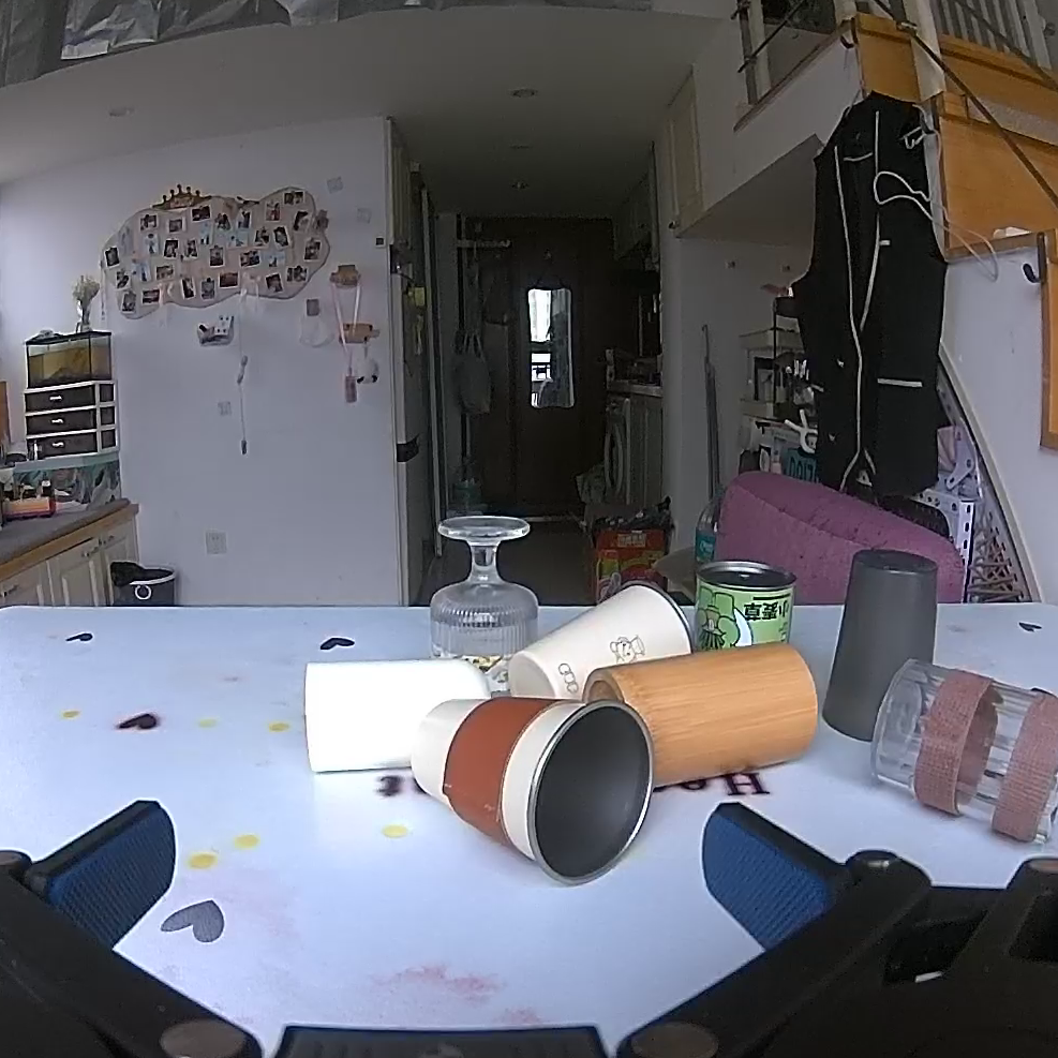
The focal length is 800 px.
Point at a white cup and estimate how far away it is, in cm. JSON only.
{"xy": [366, 713], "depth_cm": 42.9}
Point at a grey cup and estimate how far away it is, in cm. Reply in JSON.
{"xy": [890, 592], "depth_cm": 43.7}
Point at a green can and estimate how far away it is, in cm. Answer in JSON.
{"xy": [741, 597], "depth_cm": 51.4}
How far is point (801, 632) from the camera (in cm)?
65.2
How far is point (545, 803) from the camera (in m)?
0.347
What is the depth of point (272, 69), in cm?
195.0
